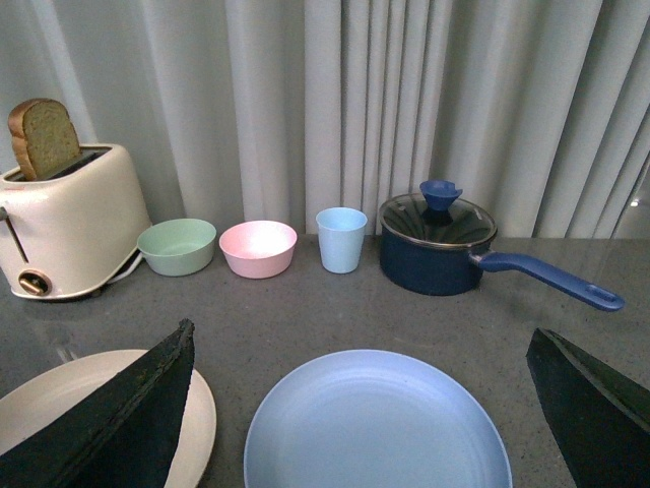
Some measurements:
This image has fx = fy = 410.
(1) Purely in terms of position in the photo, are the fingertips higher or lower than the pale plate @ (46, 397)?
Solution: Higher
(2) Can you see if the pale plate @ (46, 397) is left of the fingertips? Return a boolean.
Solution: True
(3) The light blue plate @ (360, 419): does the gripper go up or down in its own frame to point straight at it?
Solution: down
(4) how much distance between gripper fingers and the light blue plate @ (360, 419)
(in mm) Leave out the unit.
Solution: 327
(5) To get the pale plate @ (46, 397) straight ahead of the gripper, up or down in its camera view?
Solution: down
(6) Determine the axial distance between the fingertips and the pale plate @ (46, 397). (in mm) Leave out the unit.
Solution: 191
